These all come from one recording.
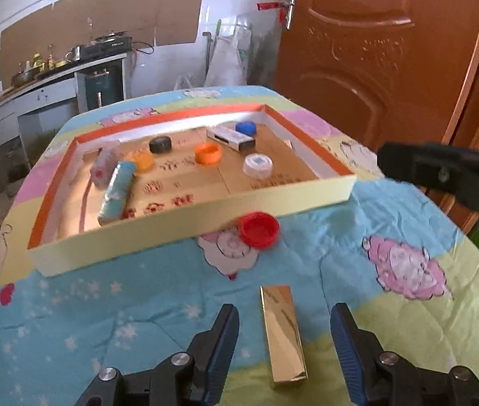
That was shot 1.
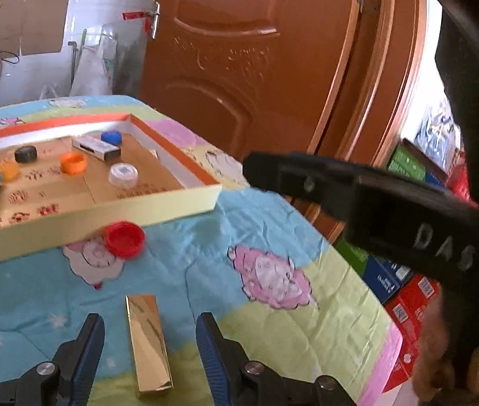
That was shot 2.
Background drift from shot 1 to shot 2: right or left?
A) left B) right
A) left
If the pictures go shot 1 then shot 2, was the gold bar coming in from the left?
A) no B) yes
A) no
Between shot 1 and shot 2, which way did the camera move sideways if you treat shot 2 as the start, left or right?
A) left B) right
A) left
